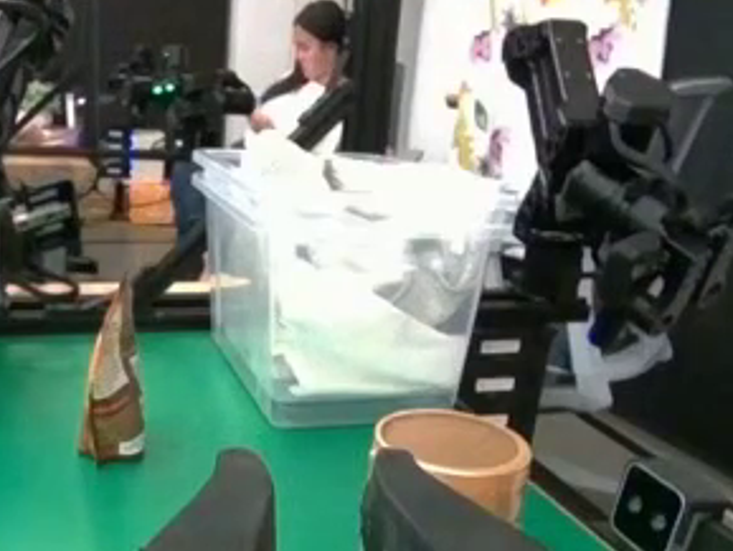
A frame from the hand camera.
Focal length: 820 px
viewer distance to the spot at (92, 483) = 17.8 inches
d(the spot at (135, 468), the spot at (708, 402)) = 87.2 inches
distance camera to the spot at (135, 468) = 18.7 inches
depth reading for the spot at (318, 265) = 21.9 inches
